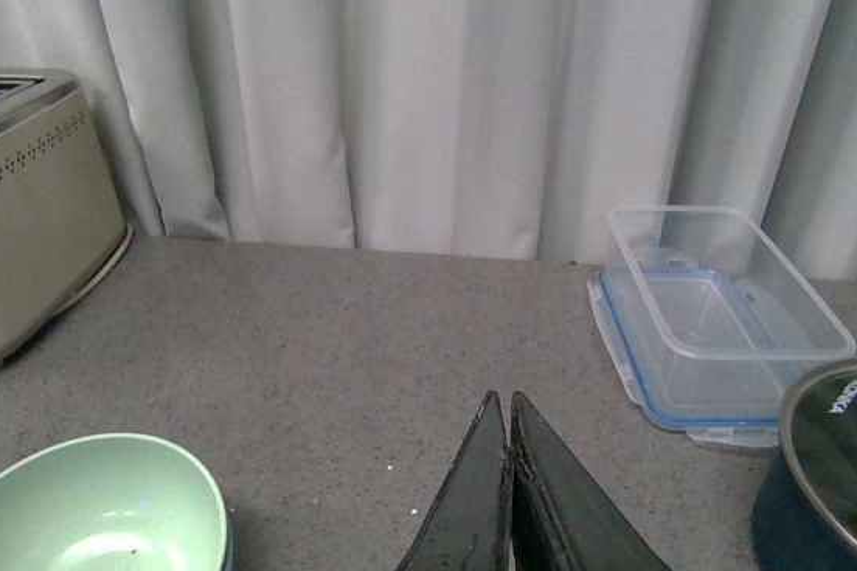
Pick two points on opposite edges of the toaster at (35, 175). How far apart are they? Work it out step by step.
Real size ≈ 23.6 cm
Opposite edges: (35, 70), (35, 332)
Size in pixels = 332 − 70 = 262 px
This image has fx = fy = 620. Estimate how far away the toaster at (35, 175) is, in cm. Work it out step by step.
Depth = focal length × real size / size in pixels = 620 × 23.6 / 262 = 55.8 cm
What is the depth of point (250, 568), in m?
0.354
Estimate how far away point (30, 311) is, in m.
0.512
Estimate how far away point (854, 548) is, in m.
0.269
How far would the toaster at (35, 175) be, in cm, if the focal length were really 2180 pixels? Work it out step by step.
Depth = focal length × real size / size in pixels = 2180 × 23.6 / 262 = 196.4 cm
